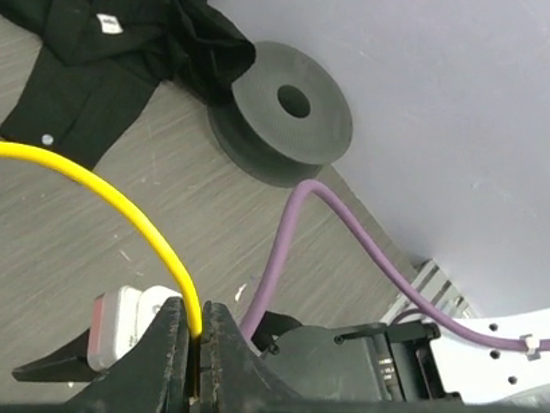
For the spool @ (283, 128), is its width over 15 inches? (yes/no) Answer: No.
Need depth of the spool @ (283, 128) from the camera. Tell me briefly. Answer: Approximately 30.1 inches.
